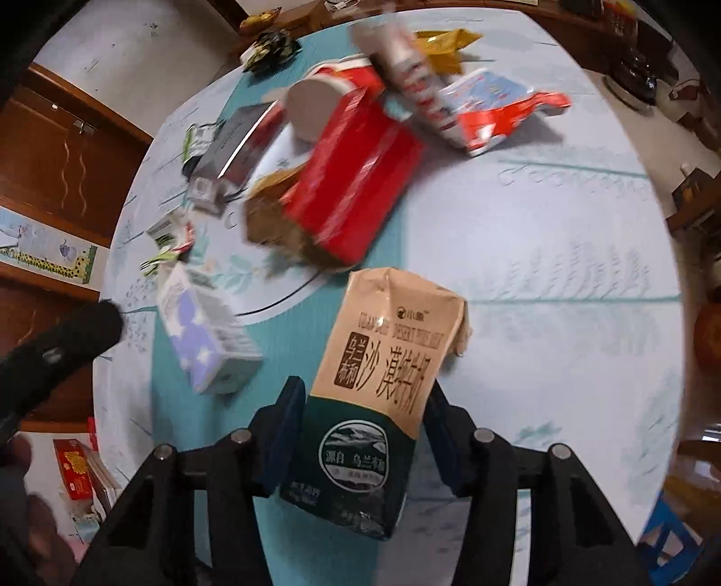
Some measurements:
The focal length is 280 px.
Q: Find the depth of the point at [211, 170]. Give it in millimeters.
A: Around 183 millimeters.
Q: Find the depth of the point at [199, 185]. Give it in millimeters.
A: Around 188 millimeters.
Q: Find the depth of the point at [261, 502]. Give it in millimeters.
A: Around 143 millimeters.
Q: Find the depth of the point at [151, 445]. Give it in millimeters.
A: Around 191 millimeters.
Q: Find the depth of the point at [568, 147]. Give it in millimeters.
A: Around 116 millimeters.
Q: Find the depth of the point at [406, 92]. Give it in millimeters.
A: Around 97 millimeters.
